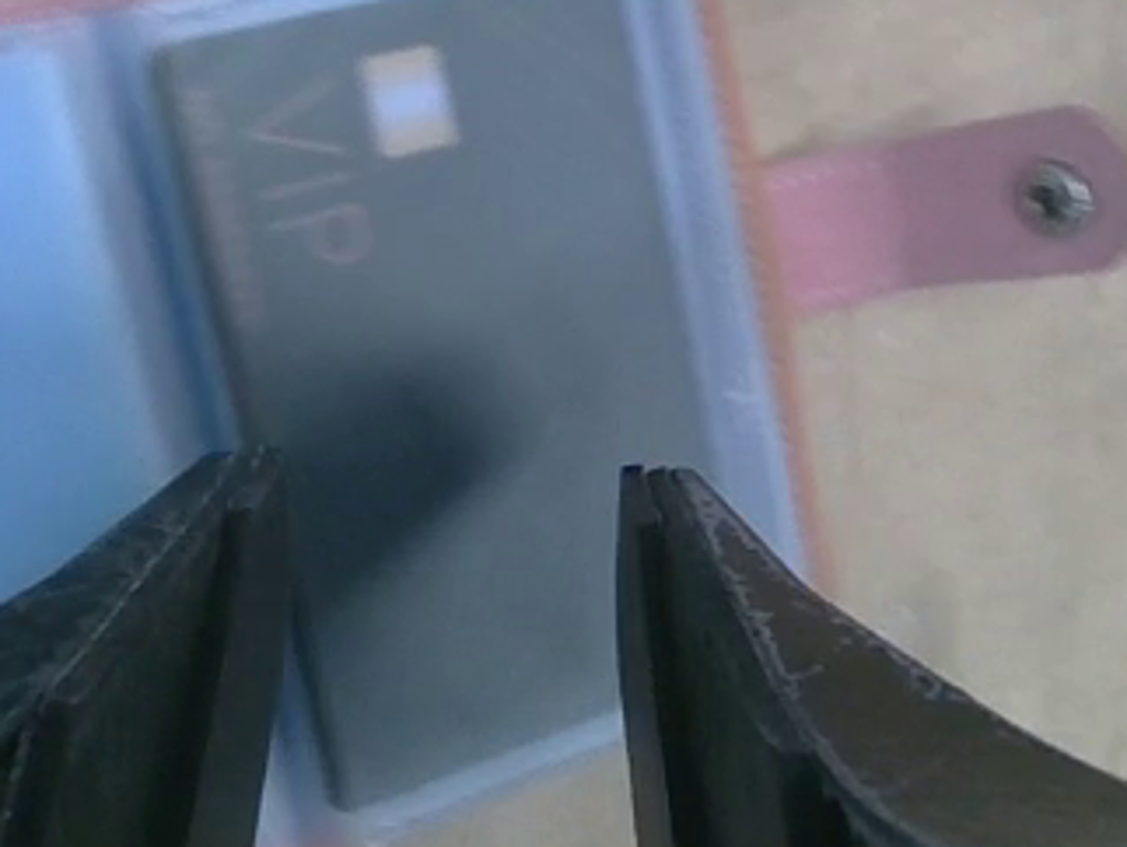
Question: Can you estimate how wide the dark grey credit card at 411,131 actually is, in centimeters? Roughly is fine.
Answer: 5cm

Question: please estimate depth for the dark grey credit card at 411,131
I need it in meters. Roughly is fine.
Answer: 0.16m

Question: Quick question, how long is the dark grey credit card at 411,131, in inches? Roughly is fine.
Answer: 3in

